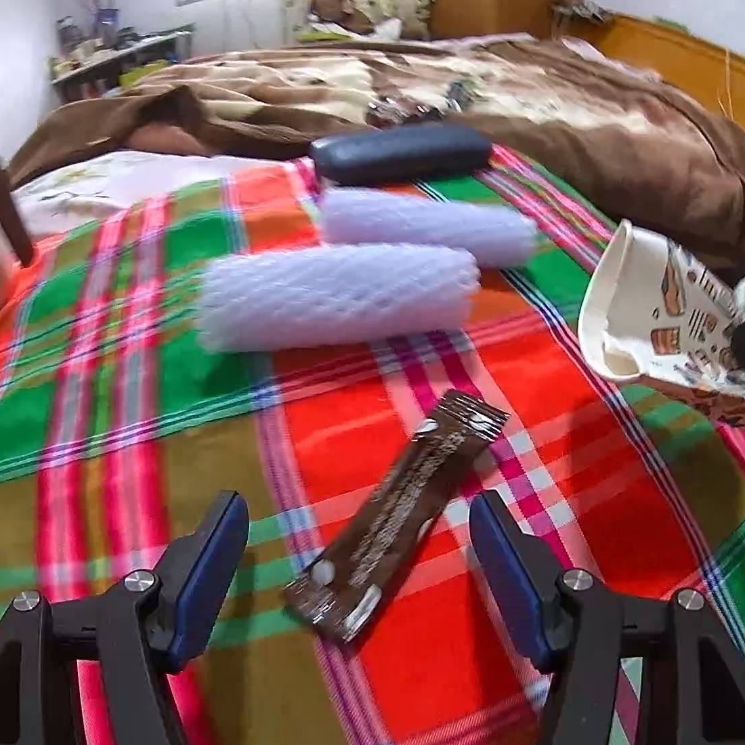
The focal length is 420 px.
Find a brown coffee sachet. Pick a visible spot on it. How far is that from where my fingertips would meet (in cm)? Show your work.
Where the fingertips would meet: pixel (361, 497), depth: about 13.1 cm
Brown coffee sachet: pixel (338, 590), depth: about 11.2 cm
Ahead = object depth - fingertip depth = 11.2 - 13.1 = -1.9 cm
Right of the fingertips: about -0.7 cm
Down from the fingertips: about 2.4 cm
Distance = sqrt(ahead^2 + right^2 + down^2) = sqrt((-1.9)^2 + (-0.7)^2 + 2.4^2) = 3.1 cm
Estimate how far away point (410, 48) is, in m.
1.20
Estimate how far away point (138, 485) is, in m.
0.14
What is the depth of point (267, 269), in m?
0.16
